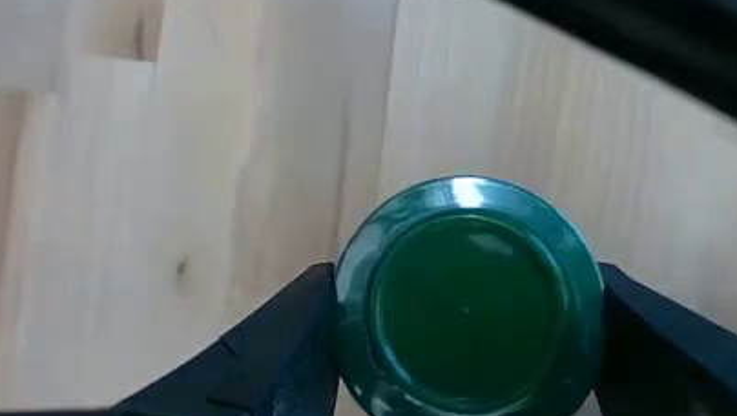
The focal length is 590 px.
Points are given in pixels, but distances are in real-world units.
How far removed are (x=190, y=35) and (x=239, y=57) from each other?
0.081 ft

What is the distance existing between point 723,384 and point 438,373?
0.127ft

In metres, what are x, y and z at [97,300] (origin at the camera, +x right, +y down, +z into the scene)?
(-0.122, 0.041, 0.275)

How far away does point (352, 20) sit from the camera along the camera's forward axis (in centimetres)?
26.8

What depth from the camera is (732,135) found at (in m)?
0.209

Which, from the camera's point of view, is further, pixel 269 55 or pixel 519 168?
pixel 269 55

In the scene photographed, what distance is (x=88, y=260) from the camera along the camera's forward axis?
0.275m

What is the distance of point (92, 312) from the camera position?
0.275 m

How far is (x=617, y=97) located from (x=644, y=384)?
16.1 cm

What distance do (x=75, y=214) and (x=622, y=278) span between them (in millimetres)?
250

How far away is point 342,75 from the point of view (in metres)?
0.269

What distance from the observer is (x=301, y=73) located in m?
0.269

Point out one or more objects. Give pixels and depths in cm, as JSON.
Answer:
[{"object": "green-lidded spice jar", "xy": [464, 311], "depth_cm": 8.7}]

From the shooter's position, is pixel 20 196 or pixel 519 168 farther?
pixel 20 196

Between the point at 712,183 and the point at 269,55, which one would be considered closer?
the point at 712,183

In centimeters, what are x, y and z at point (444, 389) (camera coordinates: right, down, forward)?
(1.1, 2.7, 8.8)

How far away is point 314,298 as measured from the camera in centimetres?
9.1

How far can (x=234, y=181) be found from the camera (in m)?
0.271
